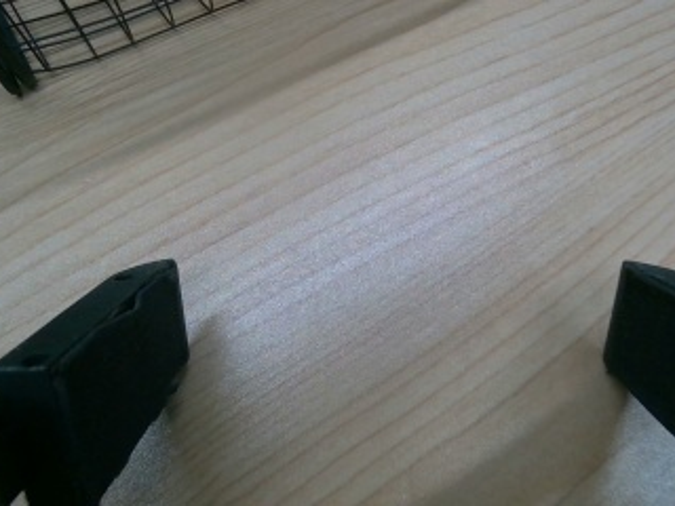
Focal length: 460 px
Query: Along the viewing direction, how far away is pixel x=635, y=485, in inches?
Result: The depth is 3.4 in.
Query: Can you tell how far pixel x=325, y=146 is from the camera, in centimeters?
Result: It's 12.5 cm away.
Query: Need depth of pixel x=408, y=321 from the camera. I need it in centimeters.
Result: Its depth is about 10.1 cm.
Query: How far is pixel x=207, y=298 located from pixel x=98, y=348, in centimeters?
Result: Straight line: 4.3 cm.
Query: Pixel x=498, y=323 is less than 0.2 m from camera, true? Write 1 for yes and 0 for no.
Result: 1
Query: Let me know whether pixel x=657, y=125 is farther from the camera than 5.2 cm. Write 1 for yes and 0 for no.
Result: 1
